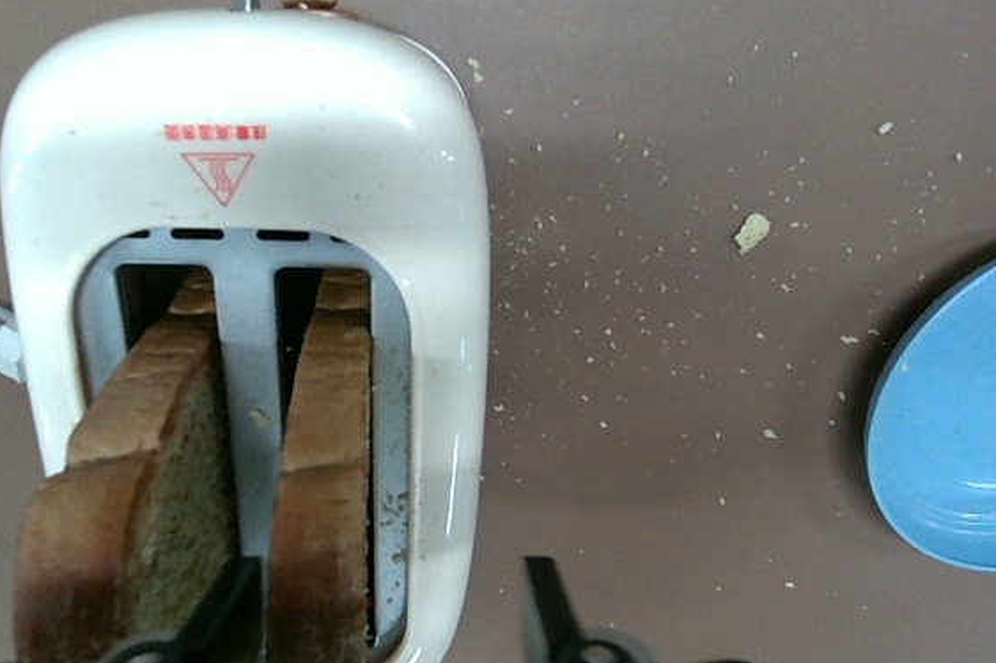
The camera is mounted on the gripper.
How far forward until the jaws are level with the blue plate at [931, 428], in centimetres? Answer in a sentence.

Along where the gripper points, the separation between its tips and the blue plate at [931, 428] is 20.8 centimetres.

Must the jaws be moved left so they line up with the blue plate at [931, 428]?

No

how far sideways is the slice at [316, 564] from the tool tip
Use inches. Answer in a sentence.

For the fingers to line up with the slice at [316, 564], the hand should shift 0.5 inches to the left.

